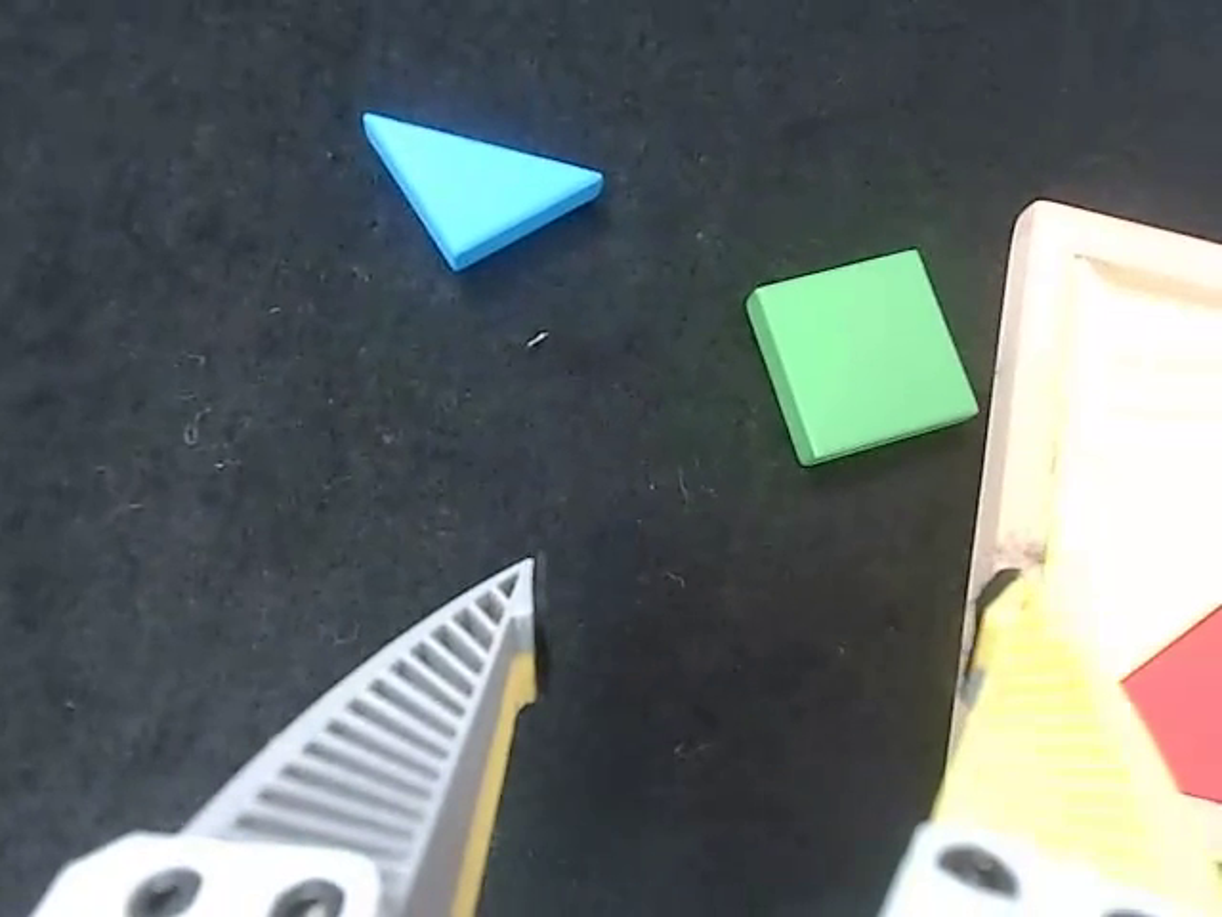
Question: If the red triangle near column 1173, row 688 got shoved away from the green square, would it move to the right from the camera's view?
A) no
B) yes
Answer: B

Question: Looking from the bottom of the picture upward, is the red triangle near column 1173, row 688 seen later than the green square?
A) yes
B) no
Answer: B

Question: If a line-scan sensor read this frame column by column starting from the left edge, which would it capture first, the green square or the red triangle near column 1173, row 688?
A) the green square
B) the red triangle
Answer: A

